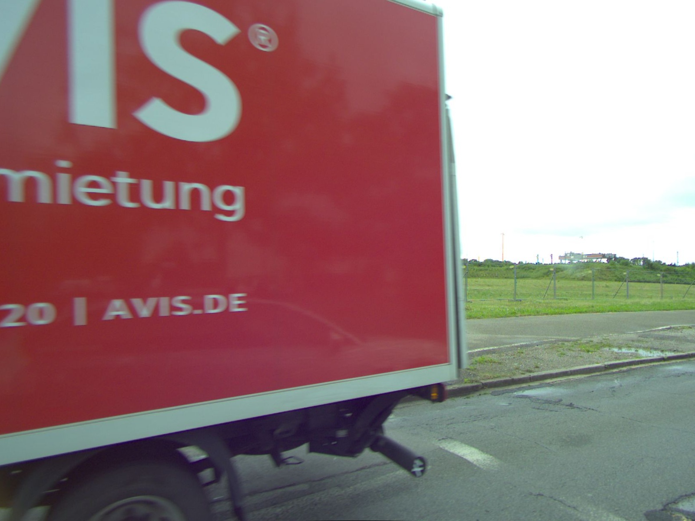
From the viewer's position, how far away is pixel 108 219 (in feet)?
5.78

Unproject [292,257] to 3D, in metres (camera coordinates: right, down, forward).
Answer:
(-0.26, -0.02, 2.09)

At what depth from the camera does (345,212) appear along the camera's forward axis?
2231mm

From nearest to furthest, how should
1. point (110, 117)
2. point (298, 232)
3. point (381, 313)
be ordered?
point (110, 117) < point (298, 232) < point (381, 313)

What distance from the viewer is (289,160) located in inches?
82.9

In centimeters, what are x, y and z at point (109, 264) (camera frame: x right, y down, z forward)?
(-95, 1, 174)

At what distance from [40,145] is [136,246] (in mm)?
486

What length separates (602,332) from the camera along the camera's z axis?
11.0 meters

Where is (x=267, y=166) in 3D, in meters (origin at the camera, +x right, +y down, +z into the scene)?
(-0.38, -0.43, 2.05)

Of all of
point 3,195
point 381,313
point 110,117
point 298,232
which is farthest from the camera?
point 381,313

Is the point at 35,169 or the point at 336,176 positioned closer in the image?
the point at 35,169

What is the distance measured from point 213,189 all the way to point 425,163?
123 centimetres

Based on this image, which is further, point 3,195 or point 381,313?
point 381,313

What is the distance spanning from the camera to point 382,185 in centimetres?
235

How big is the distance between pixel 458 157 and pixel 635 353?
7.91m

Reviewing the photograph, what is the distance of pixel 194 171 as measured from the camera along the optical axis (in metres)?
1.91

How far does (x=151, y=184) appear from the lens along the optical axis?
1817 mm

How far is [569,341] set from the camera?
943cm

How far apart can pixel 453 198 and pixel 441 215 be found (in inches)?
5.4

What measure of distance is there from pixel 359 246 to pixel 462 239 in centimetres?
73

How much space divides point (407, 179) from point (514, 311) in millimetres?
1126

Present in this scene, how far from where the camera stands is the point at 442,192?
99.9 inches

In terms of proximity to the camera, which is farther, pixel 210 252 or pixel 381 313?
pixel 381 313
